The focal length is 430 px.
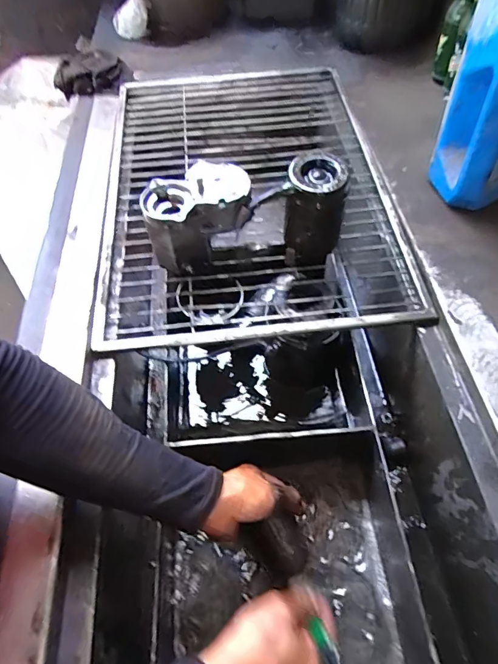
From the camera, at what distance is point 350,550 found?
0.553m

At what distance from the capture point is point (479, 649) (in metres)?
0.476

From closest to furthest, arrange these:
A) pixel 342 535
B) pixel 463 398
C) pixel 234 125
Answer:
pixel 463 398
pixel 342 535
pixel 234 125

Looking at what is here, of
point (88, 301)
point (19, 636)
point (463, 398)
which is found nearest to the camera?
point (19, 636)

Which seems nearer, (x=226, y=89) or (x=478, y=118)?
(x=478, y=118)

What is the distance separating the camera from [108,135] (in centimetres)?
76.2

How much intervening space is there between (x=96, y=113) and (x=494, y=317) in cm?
74.6

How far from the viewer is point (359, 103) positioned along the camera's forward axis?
0.814 metres

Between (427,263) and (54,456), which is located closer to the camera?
(54,456)

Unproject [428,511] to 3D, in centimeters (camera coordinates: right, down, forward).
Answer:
(24.3, 24.4, 58.1)

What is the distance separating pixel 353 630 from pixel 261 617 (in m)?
0.194

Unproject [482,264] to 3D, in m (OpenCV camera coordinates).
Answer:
(0.310, -0.089, 0.570)

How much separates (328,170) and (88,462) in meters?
0.425

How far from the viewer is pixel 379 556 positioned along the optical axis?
54.4cm

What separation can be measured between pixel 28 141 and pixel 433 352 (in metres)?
1.301

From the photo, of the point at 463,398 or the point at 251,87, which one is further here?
the point at 251,87

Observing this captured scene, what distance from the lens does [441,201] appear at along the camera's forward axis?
0.631m

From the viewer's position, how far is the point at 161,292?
59.3 cm

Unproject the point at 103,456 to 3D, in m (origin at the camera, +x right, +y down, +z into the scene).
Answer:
(-0.128, 0.109, 0.378)

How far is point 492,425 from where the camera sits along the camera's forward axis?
45.1 centimetres

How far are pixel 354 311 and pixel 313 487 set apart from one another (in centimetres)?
25.3

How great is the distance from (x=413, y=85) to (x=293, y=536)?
2.707ft

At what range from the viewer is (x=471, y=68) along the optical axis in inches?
19.89
